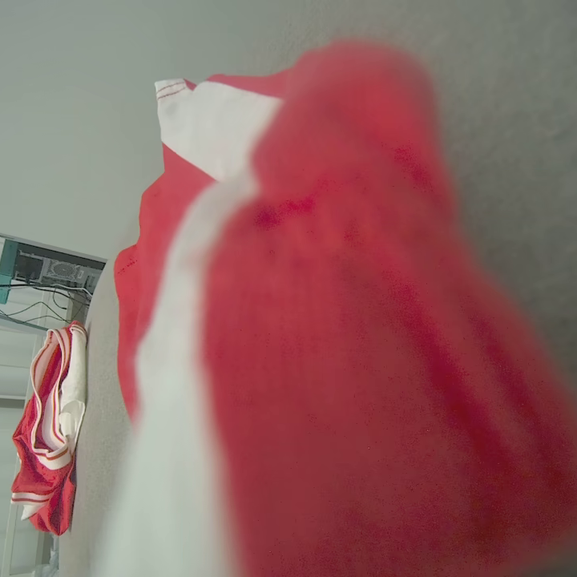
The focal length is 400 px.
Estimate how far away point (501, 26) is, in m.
0.098
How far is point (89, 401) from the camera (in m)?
0.385
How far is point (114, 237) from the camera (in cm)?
96.5
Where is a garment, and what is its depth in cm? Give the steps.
Location: (45, 437)
Endpoints: (36, 527), (59, 329)
Span in pixels = √((59 - 36)² + (527 - 329)²) = 199 px
Real span ≈ 20.9 cm
Distance = focal length × real span / span in pixels = 400 × 20.9 / 199 = 42.0 cm
